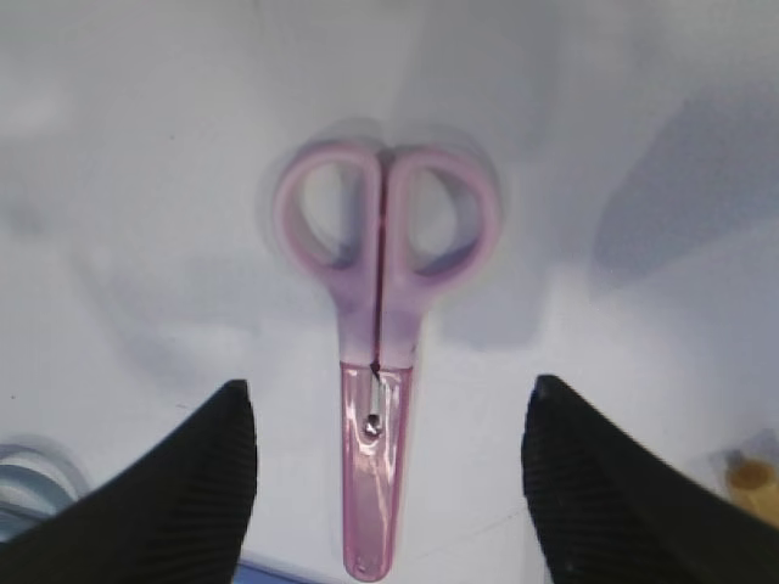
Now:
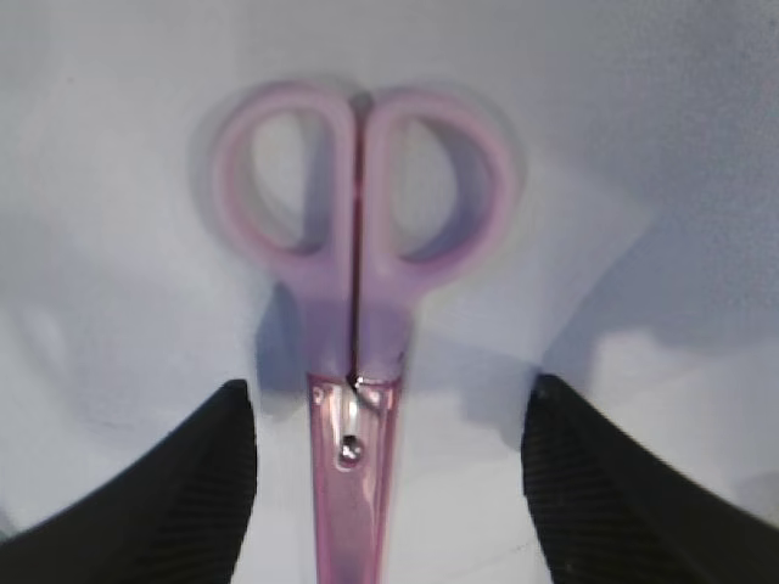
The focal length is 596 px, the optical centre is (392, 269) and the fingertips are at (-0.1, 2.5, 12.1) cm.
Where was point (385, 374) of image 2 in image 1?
[401, 363]
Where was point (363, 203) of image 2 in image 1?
[386, 231]
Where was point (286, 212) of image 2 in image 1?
[328, 238]
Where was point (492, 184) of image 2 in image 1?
[482, 218]
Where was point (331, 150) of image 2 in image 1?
[363, 191]
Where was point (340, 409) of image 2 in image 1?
[365, 392]
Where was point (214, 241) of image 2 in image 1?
[273, 260]
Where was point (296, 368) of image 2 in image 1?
[332, 358]
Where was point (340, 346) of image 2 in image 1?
[366, 340]
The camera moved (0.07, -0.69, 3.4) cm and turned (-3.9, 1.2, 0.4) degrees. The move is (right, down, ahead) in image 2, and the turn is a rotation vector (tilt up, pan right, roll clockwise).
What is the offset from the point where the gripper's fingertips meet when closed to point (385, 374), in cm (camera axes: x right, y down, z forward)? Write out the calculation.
Match in image 1: (401, 363)
Lens distortion: small
Corrected for the turn = (401, 363) rotated by (3.9, -1.2, -0.4) degrees = (389, 322)
Disparity in y = 322 − 374 = -52 px
Pixels from centre = 322 − 269 = 53 px
Depth = (focal length × move down − pixels from centre × move ahead) / disparity = (596 × (-0.69) − 53 × 3.4) / (-52) = (-411.24 − 180.2) / (-52) = -591.44 / (-52) = 11.4 cm
Right of the camera = (x − centre x) × depth / focal length = (385 − 392) × 11.4 / 596 = -0.1 cm
Down from the camera = (y − centre y) × depth / focal length = (374 − 269) × 11.4 / 596 = 2.0 cm
Offset = (right, down, depth) − fingertips = (-0.1, 2.0, 11.4) − (-0.1, 2.5, 12.1) = (0.0, -0.5, -0.7) cm
Between the fingers? yes
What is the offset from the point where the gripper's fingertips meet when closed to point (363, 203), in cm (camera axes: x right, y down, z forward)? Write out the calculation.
Match in image 1: (386, 231)
Lens distortion: small
Corrected for the turn = (386, 231) rotated by (3.9, -1.2, -0.4) degrees = (373, 190)
Disparity in y = 190 − 203 = -13 px
Pixels from centre = 190 − 269 = -79 px
Depth = (focal length × move down − pixels from centre × move ahead) / disparity = (596 × (-0.69) − (-79) × 3.4) / (-13) = (-411.24 − (-268.6)) / (-13) = -142.64 / (-13) = 11.0 cm
Right of the camera = (x − centre x) × depth / focal length = (363 − 392) × 11.0 / 596 = -0.5 cm
Down from the camera = (y − centre y) × depth / focal length = (203 − 269) × 11.0 / 596 = -1.2 cm
Offset = (right, down, depth) − fingertips = (-0.5, -1.2, 11.0) − (-0.1, 2.5, 12.1) = (-0.4, -3.7, -1.1) cm
Between the fingers? no
